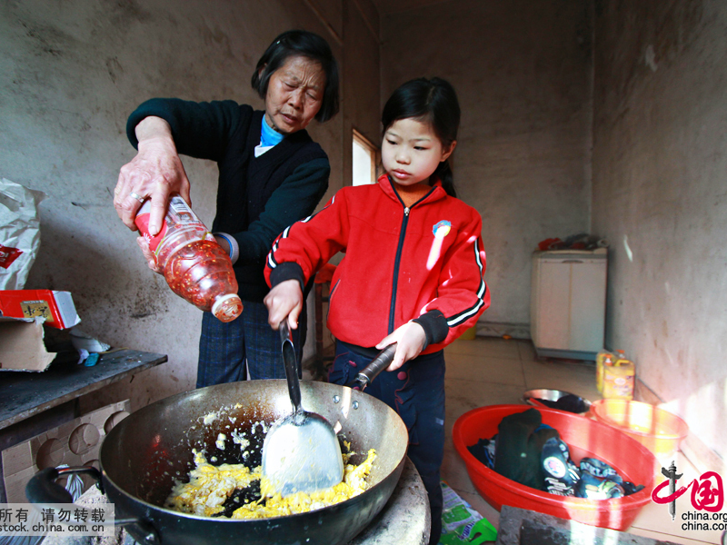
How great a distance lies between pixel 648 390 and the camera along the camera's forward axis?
2322 mm

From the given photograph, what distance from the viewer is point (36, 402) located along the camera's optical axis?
792 mm

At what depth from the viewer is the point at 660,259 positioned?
222cm

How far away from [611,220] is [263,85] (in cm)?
338

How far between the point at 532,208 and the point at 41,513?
4.65m

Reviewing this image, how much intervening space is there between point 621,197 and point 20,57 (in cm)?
373

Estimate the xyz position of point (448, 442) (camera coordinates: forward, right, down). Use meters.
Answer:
(1.96, 0.46, 0.94)

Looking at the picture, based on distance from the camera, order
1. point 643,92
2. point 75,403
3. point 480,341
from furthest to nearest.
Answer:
1. point 480,341
2. point 643,92
3. point 75,403

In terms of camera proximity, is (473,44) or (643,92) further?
(473,44)

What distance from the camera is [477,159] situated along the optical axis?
4.47 metres

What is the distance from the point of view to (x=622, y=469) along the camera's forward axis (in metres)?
1.62

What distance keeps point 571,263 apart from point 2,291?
3747mm

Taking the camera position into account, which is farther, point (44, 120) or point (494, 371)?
point (494, 371)

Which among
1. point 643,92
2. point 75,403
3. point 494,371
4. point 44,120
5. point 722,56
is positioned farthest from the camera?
point 494,371

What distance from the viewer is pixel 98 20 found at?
1.36m

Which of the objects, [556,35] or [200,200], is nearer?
[200,200]

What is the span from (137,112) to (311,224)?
0.51m

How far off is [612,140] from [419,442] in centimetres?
342

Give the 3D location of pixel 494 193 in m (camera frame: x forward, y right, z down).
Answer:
(4.43, 1.62, -0.99)

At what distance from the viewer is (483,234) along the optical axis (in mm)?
4504

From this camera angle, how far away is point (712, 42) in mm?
1662

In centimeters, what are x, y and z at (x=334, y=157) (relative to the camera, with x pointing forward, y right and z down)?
(348, -29, -113)

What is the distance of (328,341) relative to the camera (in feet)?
12.0
